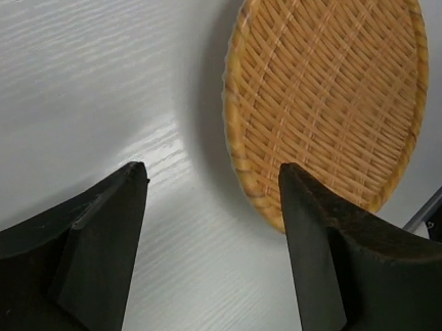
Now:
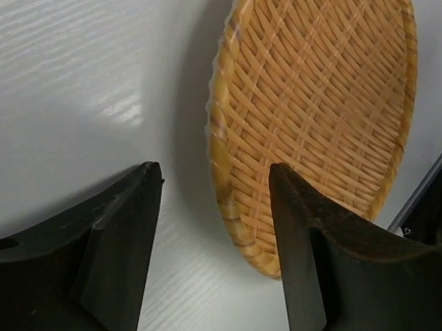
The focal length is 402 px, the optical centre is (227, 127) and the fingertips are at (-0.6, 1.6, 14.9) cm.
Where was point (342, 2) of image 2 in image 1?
[349, 1]
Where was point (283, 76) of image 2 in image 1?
[294, 61]
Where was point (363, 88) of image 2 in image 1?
[374, 79]
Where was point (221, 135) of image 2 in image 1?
[235, 100]
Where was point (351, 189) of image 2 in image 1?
[363, 170]
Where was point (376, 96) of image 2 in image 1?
[387, 87]
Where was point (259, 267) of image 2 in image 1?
[269, 219]
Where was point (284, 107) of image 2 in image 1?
[296, 88]
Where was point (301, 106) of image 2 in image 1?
[312, 90]
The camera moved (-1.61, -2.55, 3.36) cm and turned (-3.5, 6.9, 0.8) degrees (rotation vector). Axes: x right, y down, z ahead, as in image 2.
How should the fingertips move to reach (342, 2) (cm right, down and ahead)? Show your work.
Match in image 1: (349, 1)
Lens distortion: small
With the camera's turn undone = (349, 1) rotated by (3.5, -6.9, -0.8) degrees = (298, -24)
Shift in x = 298 - 342 = -44 px
Pixels from centre = 298 - 227 = 71 px
Depth = (focal length * move right - pixels from centre * move ahead) / shift = (402 * (-1.61) - 71 * 3.36) / (-44) = (-647.22 - 238.56) / (-44) = -885.78 / (-44) = 20.1 cm
Right of the camera = (x - centre x) * depth / focal length = (342 - 227) * 20.1 / 402 = 5.8 cm
Down from the camera = (y - centre y) * depth / focal length = (2 - 127) * 20.1 / 402 = -6.2 cm
From the fingertips = (right, down, depth) - fingertips = (5.8, -6.2, 20.1) - (-0.6, 1.6, 14.9) = (6.4, -7.8, 5.2) cm
Between the fingers? no
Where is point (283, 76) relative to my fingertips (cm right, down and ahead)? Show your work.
Match in image 1: (294, 61)
Lens distortion: small
With the camera's turn undone = (294, 61) rotated by (3.5, -6.9, -0.8) degrees = (244, 36)
Shift in y = 36 - 76 = -40 px
Pixels from centre = 36 - 127 = -91 px
Depth = (focal length * move down - pixels from centre * move ahead) / shift = (402 * (-2.55) - (-91) * 3.36) / (-40) = (-1025.1 - (-305.76)) / (-40) = -719.34 / (-40) = 18.0 cm
Right of the camera = (x - centre x) * depth / focal length = (283 - 227) * 18.0 / 402 = 2.5 cm
Down from the camera = (y - centre y) * depth / focal length = (76 - 127) * 18.0 / 402 = -2.3 cm
From the fingertips = (right, down, depth) - fingertips = (2.5, -2.3, 18.0) - (-0.6, 1.6, 14.9) = (3.1, -3.9, 3.1) cm
Between the fingers? no
